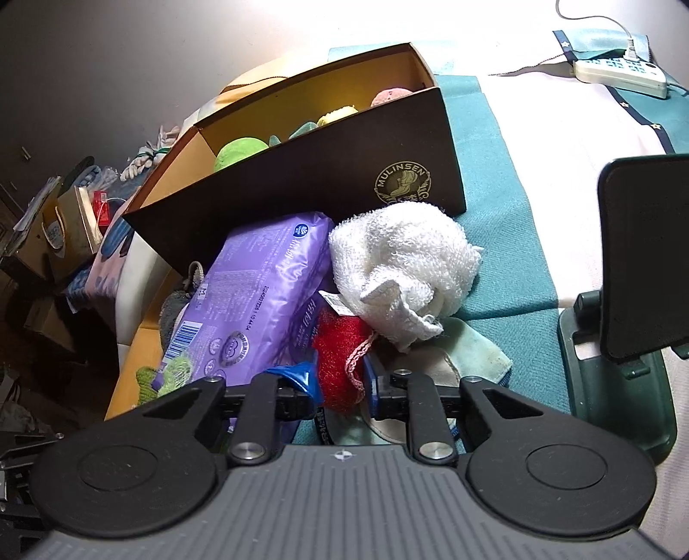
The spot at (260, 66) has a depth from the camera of 53.8 cm.
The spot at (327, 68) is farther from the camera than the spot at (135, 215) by 7.1 cm.
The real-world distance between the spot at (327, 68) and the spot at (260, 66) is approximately 31.2 cm.
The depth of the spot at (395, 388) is 9.6 cm.
